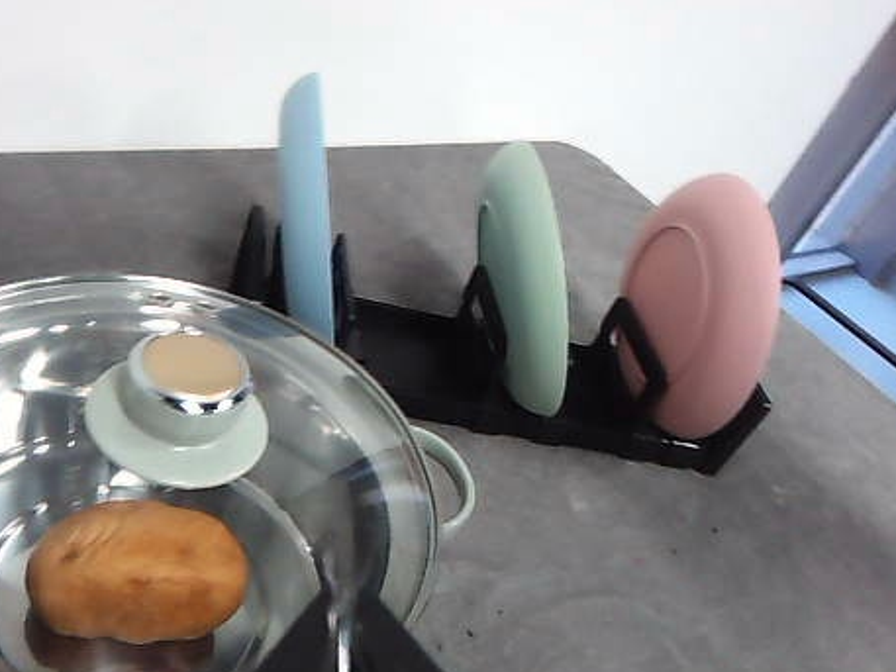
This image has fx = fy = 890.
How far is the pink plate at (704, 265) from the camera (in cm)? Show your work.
Actual size ≈ 17.1 cm
Edge pixels: (680, 189), (735, 411)
Size in the image = √((735 - 680)² + (411 - 189)²) = 229 px
Distance = focal length × actual size / size in the image = 890 × 17.1 / 229 = 66.5 cm
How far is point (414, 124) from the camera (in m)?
1.013
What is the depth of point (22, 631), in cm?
40.4
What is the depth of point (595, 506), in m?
0.654
